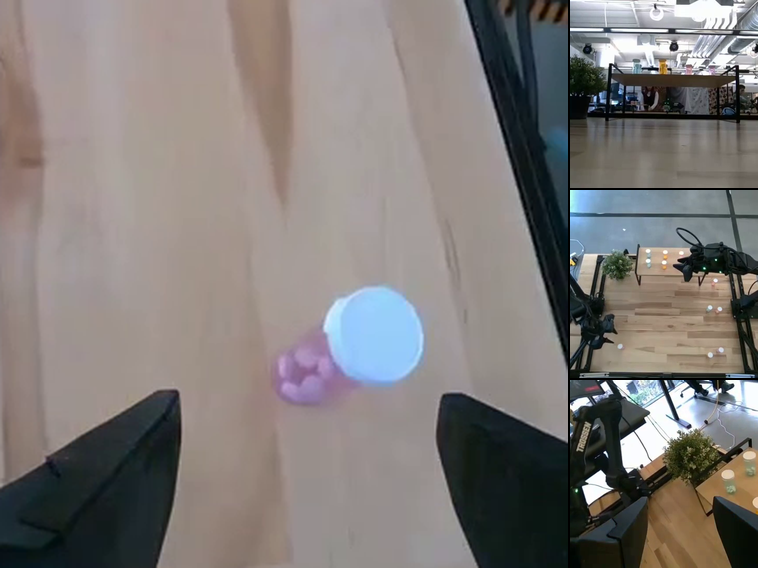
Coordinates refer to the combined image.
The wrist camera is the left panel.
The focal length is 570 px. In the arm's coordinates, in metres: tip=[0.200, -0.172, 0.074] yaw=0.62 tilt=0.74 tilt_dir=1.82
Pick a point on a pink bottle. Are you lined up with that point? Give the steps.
Pink bottle: pixel (354, 345)
Going straight down, the gripper lands at: (209, 462)
Offset right in the picture: about 0.022 m
Offset up in the picture: about 0.025 m
Picture right, in the arm's axes = (cos(yaw), sin(yaw)) = (cos(0.62), sin(0.62)) = (0.814, 0.581)
Picture up, in the arm's axes = (-sin(yaw), cos(yaw)) = (-0.581, 0.814)
Move = offset right * picture right + offset up * picture up = 0.022 * (0.814, 0.581) + 0.025 * (-0.581, 0.814) = (0.003, 0.033) m
Goal = tip + move = (0.200, -0.172) + (0.003, 0.033) = (0.203, -0.139) m
Distance to move = sqrt(0.003^2 + 0.033^2) = 0.033 m
Lined up (within 0.02 m)? 0.033 >= 0.02, so no
